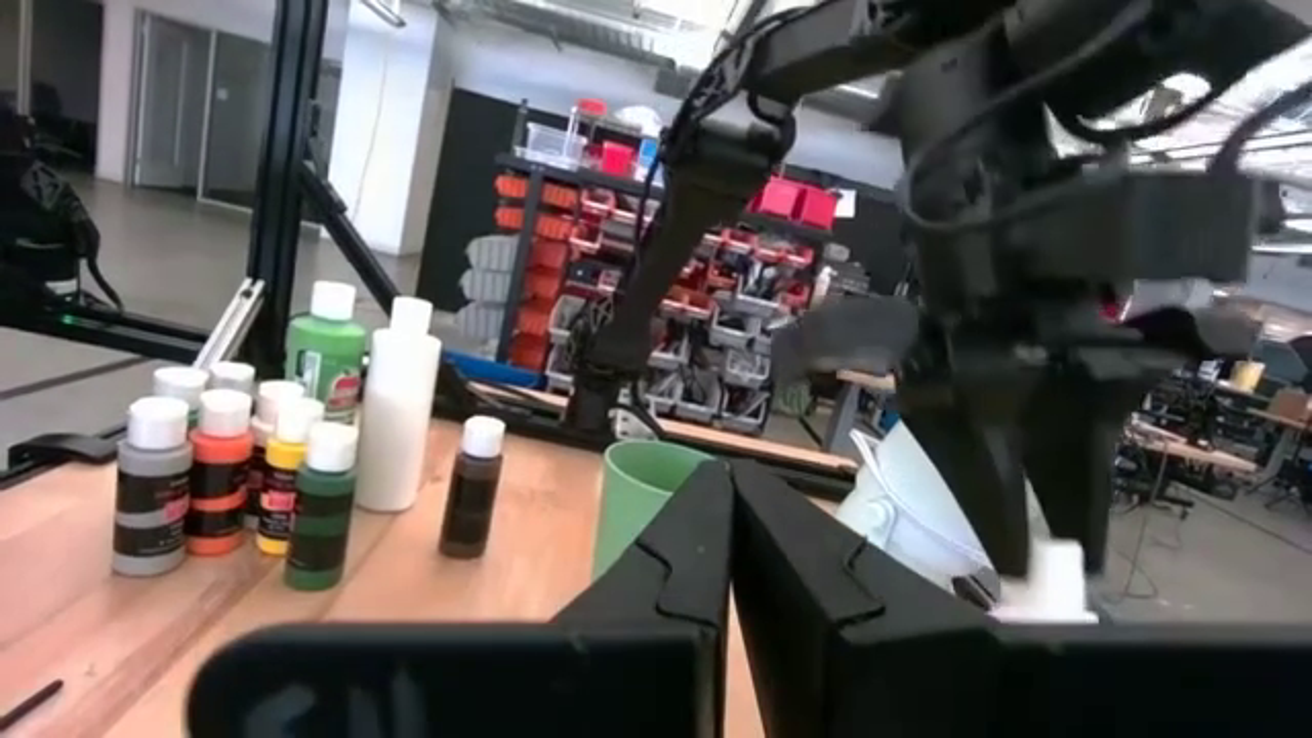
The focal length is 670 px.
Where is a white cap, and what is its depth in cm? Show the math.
Position in the image: (156, 413)
Edge pixels: (158, 396), (158, 449)
Size in pixels = 449 - 396 = 53 px
Real size ≈ 3.0 cm
Distance from the camera = focal length × real size / size in pixels = 670 × 3.0 / 53 = 37.9 cm
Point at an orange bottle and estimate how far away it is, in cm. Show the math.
Position in the image: (220, 437)
Edge pixels: (214, 553), (225, 390)
Size in pixels = √((225 - 214)² + (553 - 390)²) = 163 px
Real size ≈ 10.3 cm
Distance from the camera = focal length × real size / size in pixels = 670 × 10.3 / 163 = 42.3 cm
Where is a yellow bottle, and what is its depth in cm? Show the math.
Position in the image: (302, 411)
Edge pixels: (262, 552), (303, 398)
Size in pixels = √((303 - 262)² + (552 - 398)²) = 159 px
Real size ≈ 10.4 cm
Distance from the camera = focal length × real size / size in pixels = 670 × 10.4 / 159 = 43.8 cm
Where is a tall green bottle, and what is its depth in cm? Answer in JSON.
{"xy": [324, 337], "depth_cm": 46.4}
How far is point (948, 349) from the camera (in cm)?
24.5
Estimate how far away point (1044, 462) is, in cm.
25.9
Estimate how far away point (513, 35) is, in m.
4.468
